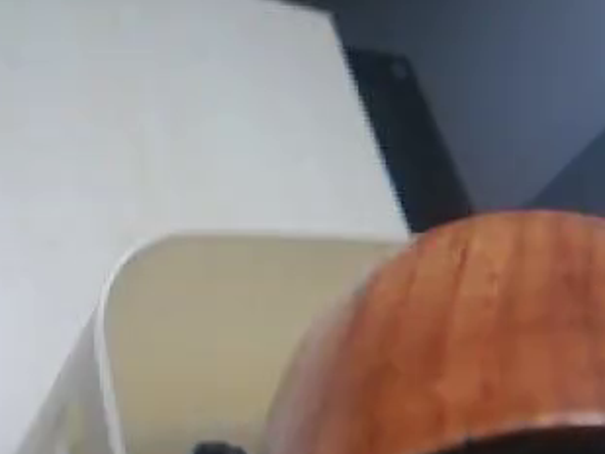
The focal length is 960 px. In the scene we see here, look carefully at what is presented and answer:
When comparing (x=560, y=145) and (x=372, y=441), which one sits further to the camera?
(x=560, y=145)

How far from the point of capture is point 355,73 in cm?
114.6

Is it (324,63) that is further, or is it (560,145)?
(560,145)

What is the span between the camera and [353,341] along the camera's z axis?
0.103m

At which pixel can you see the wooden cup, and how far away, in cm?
[555, 394], 8.1 cm

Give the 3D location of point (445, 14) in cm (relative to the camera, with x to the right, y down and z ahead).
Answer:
(18.3, -27.2, 125.4)

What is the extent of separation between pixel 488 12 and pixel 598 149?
0.272 meters

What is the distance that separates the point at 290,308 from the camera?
43.3 centimetres

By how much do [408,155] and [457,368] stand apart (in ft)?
3.327

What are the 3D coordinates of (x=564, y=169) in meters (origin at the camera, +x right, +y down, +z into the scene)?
(0.275, -0.060, 1.025)

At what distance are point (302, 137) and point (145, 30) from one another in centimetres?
13.1

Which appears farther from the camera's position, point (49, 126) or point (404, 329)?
point (49, 126)

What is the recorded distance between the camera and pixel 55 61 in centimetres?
60.2

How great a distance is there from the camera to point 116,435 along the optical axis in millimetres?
289

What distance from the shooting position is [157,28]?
676 millimetres

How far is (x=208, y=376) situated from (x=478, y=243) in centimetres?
35.4

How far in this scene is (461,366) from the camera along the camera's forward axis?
0.088 meters

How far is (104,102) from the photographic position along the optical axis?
23.67 inches
